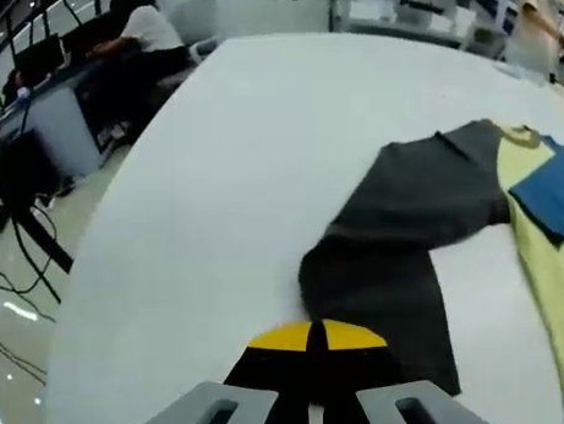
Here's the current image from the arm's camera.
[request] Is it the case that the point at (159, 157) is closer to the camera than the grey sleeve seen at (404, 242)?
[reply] no
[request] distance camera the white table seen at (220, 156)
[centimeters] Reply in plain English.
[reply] The depth is 26.5 cm.
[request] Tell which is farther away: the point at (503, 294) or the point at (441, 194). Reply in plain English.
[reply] The point at (441, 194) lies farther out.
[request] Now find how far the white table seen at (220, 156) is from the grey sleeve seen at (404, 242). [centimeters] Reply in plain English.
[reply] approx 19.6 cm
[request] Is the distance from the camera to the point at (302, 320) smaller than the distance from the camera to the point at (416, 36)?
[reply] yes
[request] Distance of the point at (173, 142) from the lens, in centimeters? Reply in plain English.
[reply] Estimated at 29.7 cm.
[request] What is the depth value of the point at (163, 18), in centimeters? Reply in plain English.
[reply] The depth is 130.4 cm.
